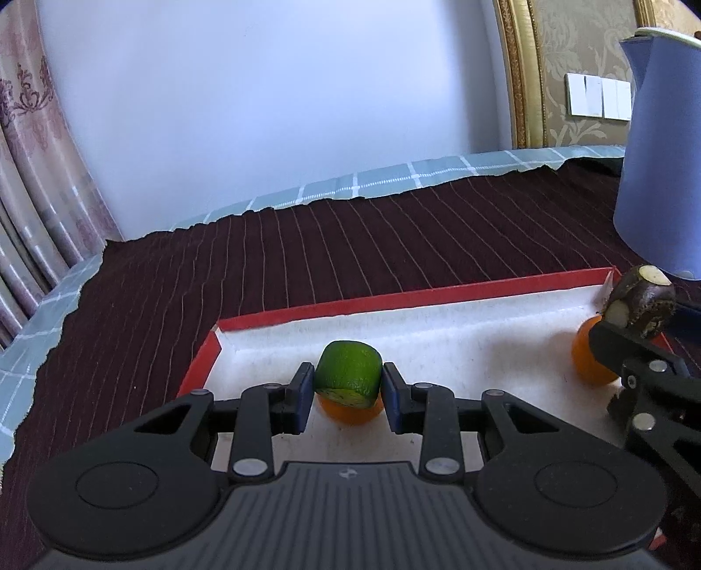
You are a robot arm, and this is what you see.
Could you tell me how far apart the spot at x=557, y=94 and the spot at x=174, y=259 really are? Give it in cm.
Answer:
Looks like 75.1 centimeters.
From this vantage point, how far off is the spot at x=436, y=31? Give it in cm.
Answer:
Depth: 50.6 centimeters.
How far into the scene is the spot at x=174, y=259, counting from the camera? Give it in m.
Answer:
The camera is 0.431 meters from the spot at x=174, y=259.
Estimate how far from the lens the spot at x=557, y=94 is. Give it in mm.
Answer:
461 millimeters, roughly.
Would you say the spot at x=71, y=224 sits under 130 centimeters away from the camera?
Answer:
yes
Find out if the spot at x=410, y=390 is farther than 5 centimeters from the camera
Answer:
yes
